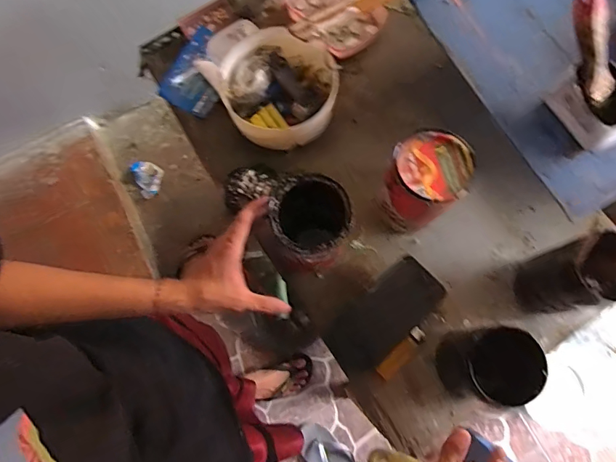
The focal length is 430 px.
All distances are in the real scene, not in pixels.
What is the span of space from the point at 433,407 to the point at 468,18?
1.768 feet

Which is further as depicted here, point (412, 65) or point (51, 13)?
point (51, 13)

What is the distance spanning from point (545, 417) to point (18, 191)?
1.770 meters

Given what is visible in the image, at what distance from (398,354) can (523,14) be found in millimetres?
513

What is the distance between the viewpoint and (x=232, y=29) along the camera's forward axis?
2.337ft

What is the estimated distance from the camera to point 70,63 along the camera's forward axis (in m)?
1.447

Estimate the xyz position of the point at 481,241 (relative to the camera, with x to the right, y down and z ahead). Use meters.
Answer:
(0.260, 0.016, 0.643)

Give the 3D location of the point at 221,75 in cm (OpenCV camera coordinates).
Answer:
(-12.6, -22.6, 61.8)

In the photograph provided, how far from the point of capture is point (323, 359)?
1.381m

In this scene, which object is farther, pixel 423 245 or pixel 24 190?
pixel 24 190

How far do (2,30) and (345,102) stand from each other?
1.251 metres

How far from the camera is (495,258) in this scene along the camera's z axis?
63.8 cm

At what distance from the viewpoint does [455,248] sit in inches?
25.17

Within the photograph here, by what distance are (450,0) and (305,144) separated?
0.939 ft

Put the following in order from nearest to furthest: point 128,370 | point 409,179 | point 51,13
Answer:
point 128,370
point 409,179
point 51,13

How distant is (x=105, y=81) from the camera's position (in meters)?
1.526

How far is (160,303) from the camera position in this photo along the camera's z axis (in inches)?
18.54

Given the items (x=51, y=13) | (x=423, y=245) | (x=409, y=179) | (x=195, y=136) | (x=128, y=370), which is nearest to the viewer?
(x=128, y=370)

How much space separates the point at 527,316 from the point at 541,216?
0.502ft

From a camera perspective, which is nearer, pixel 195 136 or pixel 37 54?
pixel 195 136

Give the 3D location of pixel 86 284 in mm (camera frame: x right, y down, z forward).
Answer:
(-232, 56, 443)

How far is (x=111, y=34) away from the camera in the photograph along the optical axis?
1443mm

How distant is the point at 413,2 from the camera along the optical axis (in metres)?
0.577
